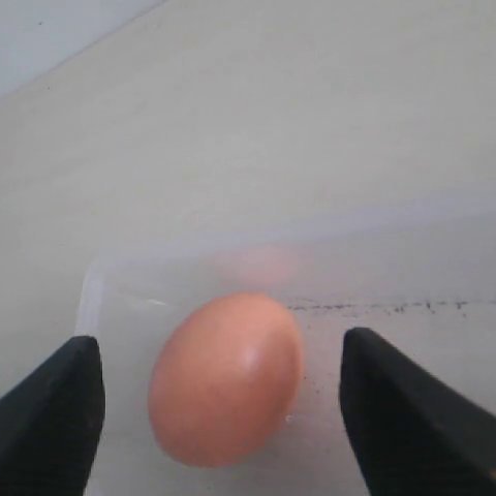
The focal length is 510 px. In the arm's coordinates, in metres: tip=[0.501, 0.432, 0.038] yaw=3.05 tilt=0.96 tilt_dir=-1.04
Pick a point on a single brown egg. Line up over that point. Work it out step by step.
Single brown egg: at (225, 377)
Where the gripper would land: (294, 381)
Error right in the image ~ -0.014 m
Error up in the image ~ 0.001 m
Image right, in the arm's axes = (cos(yaw), sin(yaw)) = (cos(3.05), sin(3.05)) = (-0.996, 0.091)
Image up, in the arm's axes = (-sin(yaw), cos(yaw)) = (-0.091, -0.996)
Move = error right * image right + error up * image up = -0.014 * (-0.996, 0.091) + 0.001 * (-0.091, -0.996) = (0.014, -0.002) m
Goal = tip + move = (0.501, 0.432) + (0.014, -0.002) = (0.515, 0.430) m
Distance to move = sqrt(0.014**2 + (-0.002)**2) = 0.014 m
Lined up before moving (within 0.02 m)? 0.014 < 0.02, so yes
